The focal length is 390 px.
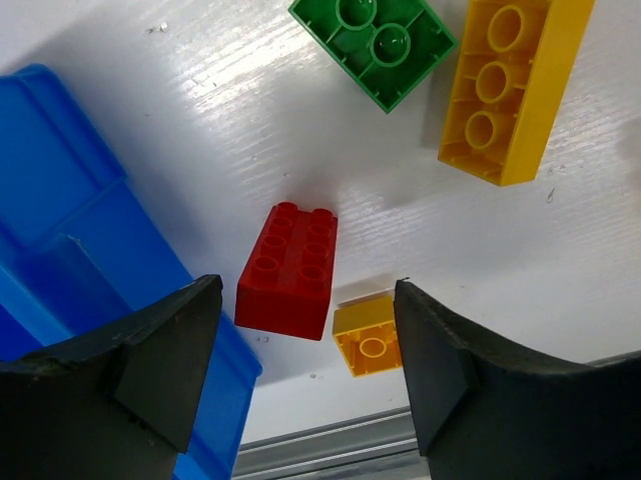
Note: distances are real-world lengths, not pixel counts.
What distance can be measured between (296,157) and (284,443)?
224 millimetres

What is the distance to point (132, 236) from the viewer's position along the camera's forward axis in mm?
172

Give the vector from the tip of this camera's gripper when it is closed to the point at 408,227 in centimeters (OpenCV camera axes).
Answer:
(4.7, -2.4, 3.5)

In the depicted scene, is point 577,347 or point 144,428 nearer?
point 144,428

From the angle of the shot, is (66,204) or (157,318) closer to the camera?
(157,318)

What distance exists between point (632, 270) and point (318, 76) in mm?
172

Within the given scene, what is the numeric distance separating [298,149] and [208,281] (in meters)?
0.070

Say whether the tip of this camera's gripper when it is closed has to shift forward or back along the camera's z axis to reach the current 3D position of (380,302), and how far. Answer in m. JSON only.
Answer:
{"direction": "forward", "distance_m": 0.048}

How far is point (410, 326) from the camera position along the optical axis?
0.118 m

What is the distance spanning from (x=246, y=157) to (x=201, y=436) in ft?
0.398

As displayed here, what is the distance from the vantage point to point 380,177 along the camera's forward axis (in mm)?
173

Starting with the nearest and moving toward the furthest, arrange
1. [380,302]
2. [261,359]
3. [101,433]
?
[101,433] → [380,302] → [261,359]

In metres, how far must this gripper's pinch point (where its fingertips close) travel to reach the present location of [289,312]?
0.017

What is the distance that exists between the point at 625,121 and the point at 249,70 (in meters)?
0.150

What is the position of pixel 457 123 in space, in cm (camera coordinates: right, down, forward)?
(5.2, -4.6, 14.8)

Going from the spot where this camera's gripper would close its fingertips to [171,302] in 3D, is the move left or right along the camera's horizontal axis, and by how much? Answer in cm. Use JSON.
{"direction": "left", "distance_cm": 3.6}

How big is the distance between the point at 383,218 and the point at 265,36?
0.091 metres

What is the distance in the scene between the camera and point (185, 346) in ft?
0.368

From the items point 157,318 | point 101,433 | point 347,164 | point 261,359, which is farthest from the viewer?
point 261,359

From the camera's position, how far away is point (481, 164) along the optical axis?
0.142 meters

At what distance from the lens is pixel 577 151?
16.0 centimetres

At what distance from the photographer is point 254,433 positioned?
27.2 centimetres

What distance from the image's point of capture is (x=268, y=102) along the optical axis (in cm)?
16.2

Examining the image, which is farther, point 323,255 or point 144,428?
point 323,255

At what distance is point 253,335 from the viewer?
0.743ft

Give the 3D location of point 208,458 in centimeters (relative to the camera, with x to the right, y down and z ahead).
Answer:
(-4.7, 9.0, 16.2)

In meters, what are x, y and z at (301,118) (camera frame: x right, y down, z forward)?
(-0.008, -0.052, 0.164)
